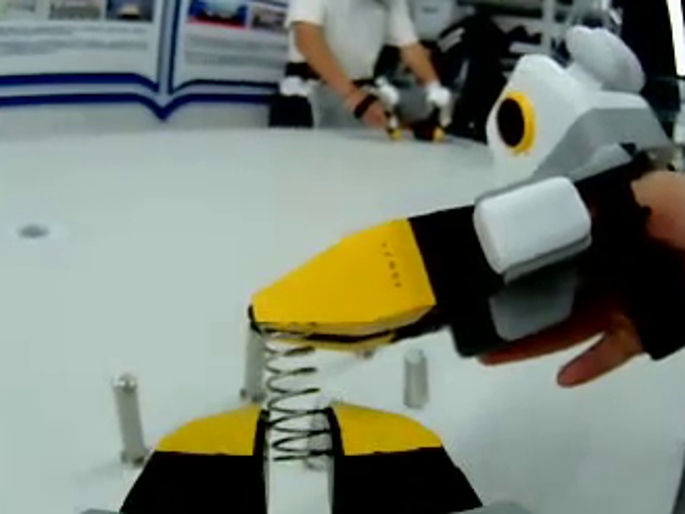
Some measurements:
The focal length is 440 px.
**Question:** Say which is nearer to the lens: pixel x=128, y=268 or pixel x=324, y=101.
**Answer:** Pixel x=128, y=268

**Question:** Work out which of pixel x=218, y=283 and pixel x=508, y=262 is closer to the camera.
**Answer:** Pixel x=508, y=262

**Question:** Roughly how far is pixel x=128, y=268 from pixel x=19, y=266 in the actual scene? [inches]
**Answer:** Approximately 4 inches

